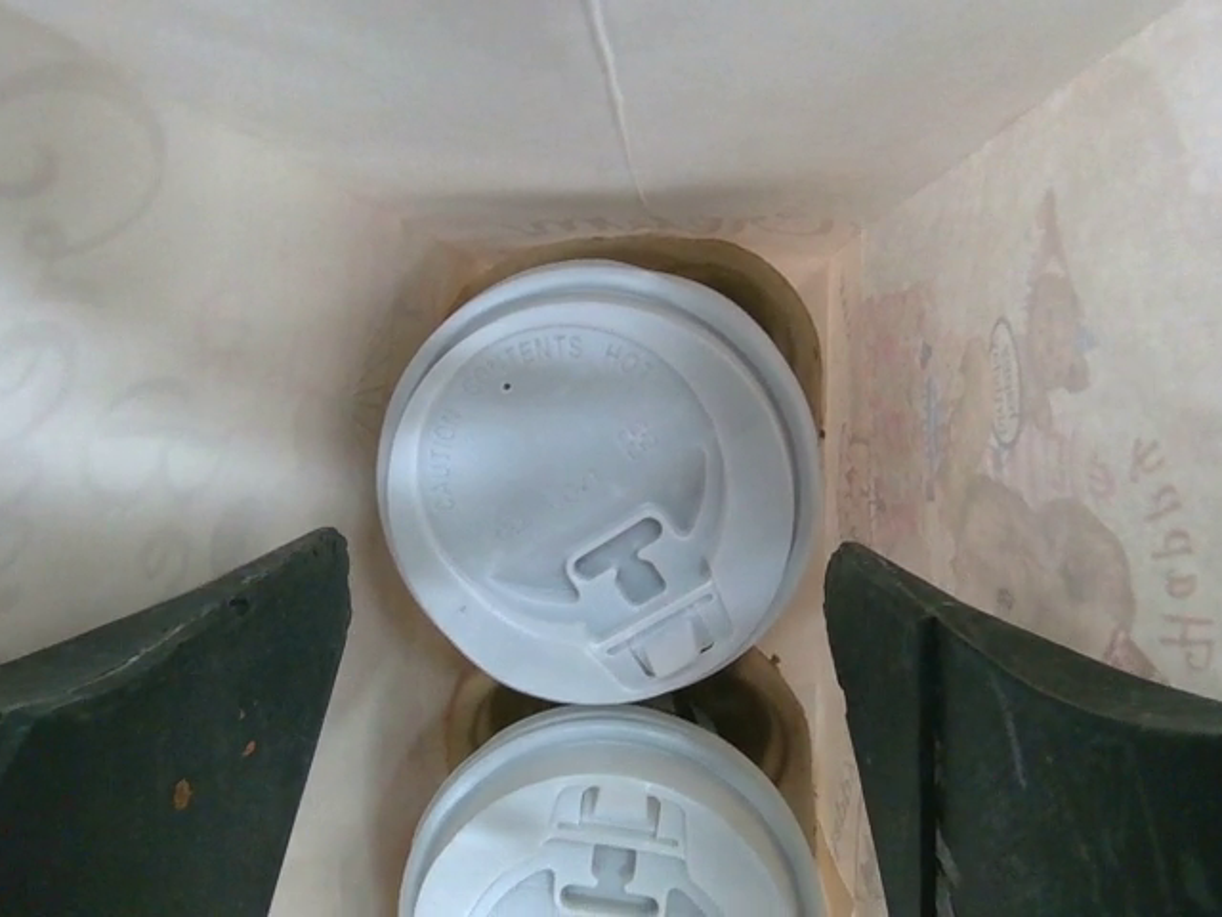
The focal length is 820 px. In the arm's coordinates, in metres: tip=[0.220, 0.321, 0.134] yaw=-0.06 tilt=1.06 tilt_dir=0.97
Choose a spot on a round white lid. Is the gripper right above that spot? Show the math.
Round white lid: at (600, 438)
Spot straight below the gripper: (585, 552)
Offset right in the image ≈ -0.001 m
Offset up in the image ≈ 0.020 m
Image right, in the arm's axes = (cos(yaw), sin(yaw)) = (cos(-0.06), sin(-0.06)) = (0.998, -0.060)
Image up, in the arm's axes = (-sin(yaw), cos(yaw)) = (0.060, 0.998)
Move = offset right · image right + offset up · image up = -0.001 · (0.998, -0.060) + 0.020 · (0.060, 0.998) = (0.000, 0.020) m
Target = tip + move = (0.220, 0.321) + (0.000, 0.020) = (0.220, 0.341) m
Length of the move = √(0.000² + 0.020²) = 0.02000 m
Lined up (within 0.02 m)? 0.02000 ≥ 0.02, so no
